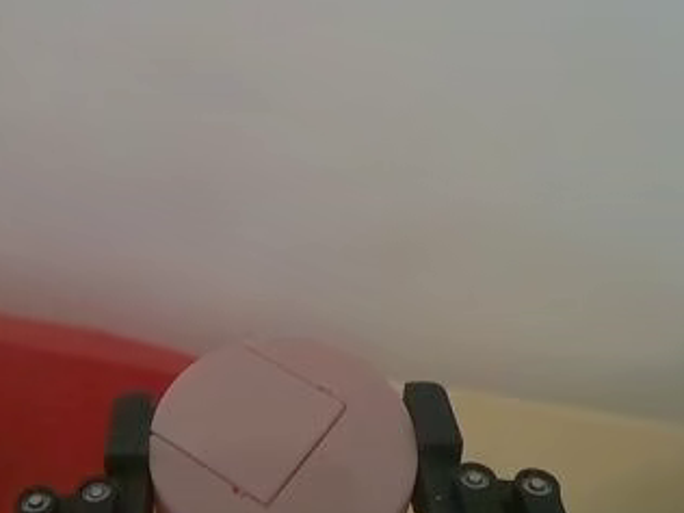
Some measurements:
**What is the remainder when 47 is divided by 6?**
The remainder is 5.

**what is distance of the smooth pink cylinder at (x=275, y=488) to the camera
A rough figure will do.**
15 cm

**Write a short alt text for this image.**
A robot gripper's black fingers on either side of a round pink object.

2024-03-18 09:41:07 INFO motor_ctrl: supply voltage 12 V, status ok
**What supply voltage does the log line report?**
The log line reports a supply voltage of 12 V.

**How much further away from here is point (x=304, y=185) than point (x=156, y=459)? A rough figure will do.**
15 cm

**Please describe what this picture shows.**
A pink round object with a square outline on its face sits between two black gripper fingers, with red and pale yellow areas behind it and a blurry greyish surface above.

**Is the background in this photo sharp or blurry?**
The background is blurry, with soft, smeared detail.

